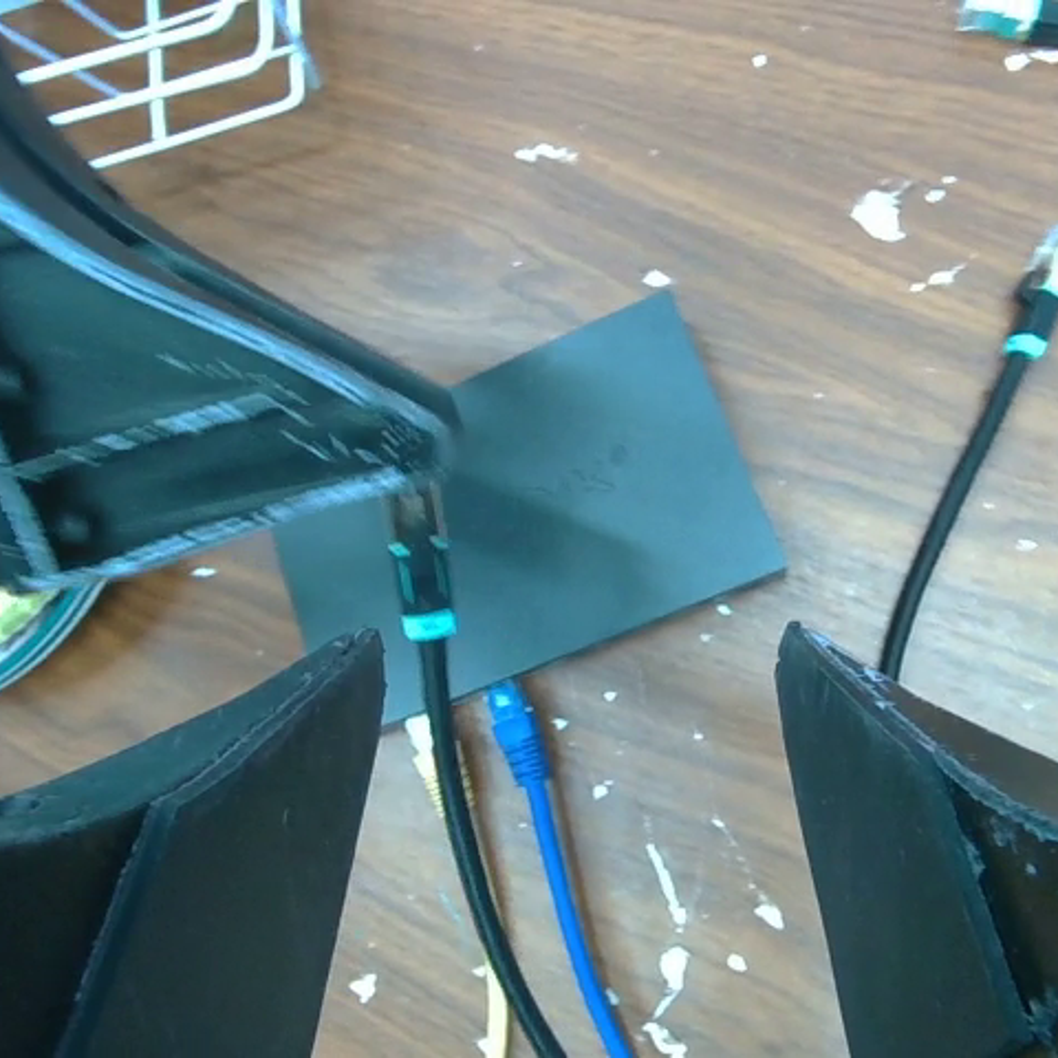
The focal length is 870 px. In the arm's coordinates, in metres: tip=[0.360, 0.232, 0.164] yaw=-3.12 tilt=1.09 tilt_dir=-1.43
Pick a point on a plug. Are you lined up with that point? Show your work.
Plug: at (424, 578)
Spot straight below the gripper: (679, 683)
Error right in the image ~ -0.041 m
Error up in the image ~ 0.018 m
Image right, in the arm's axes = (cos(yaw), sin(yaw)) = (cos(-3.12), sin(-3.12)) = (-1.000, -0.022)
Image up, in the arm's axes = (-sin(yaw), cos(yaw)) = (0.022, -1.000)
Move = error right * image right + error up * image up = -0.041 * (-1.000, -0.022) + 0.018 * (0.022, -1.000) = (0.041, -0.017) m
Goal = tip + move = (0.360, 0.232) + (0.041, -0.017) = (0.401, 0.215) m
Distance to move = sqrt(0.041**2 + (-0.017)**2) = 0.044 m
Lined up (within 0.02 m)? 0.044 >= 0.02, so no
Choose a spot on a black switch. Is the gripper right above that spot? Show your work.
Black switch: at (589, 474)
Spot straight below the gripper: (679, 683)
Error right in the image ~ -0.025 m
Error up in the image ~ 0.066 m
Image right, in the arm's axes = (cos(yaw), sin(yaw)) = (cos(-3.12), sin(-3.12)) = (-1.000, -0.022)
Image up, in the arm's axes = (-sin(yaw), cos(yaw)) = (0.022, -1.000)
Move = error right * image right + error up * image up = -0.025 * (-1.000, -0.022) + 0.066 * (0.022, -1.000) = (0.026, -0.065) m
Goal = tip + move = (0.360, 0.232) + (0.026, -0.065) = (0.386, 0.167) m
Distance to move = sqrt(0.026**2 + (-0.065)**2) = 0.070 m
Lined up (within 0.02 m)? 0.070 >= 0.02, so no
